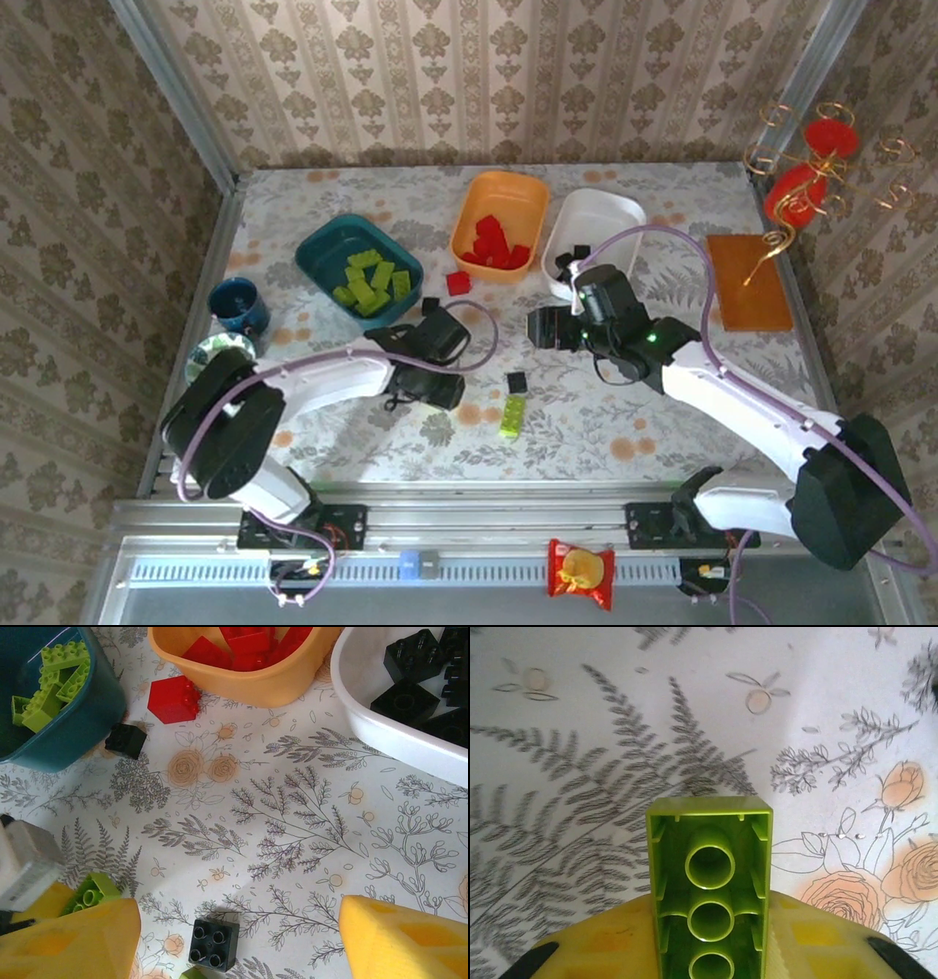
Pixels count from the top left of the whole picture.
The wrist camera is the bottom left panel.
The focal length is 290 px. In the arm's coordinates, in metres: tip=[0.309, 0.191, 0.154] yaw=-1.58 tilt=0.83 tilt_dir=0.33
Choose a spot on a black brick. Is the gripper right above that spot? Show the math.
Black brick: at (214, 943)
Going straight down, the gripper lands at: (299, 904)
Offset right in the image ≈ -0.064 m
Offset up in the image ≈ -0.027 m
Image right, in the arm's axes = (cos(yaw), sin(yaw)) = (cos(-1.58), sin(-1.58)) = (-0.009, -1.000)
Image up, in the arm's axes = (-sin(yaw), cos(yaw)) = (1.000, -0.009)
Move = offset right * image right + offset up * image up = -0.064 * (-0.009, -1.000) + (-0.027) * (1.000, -0.009) = (-0.026, 0.064) m
Goal = tip + move = (0.309, 0.191) + (-0.026, 0.064) = (0.283, 0.255) m
Length of the move = sqrt((-0.026)^2 + 0.064^2) = 0.069 m
Lined up (within 0.02 m)? 0.069 >= 0.02, so no
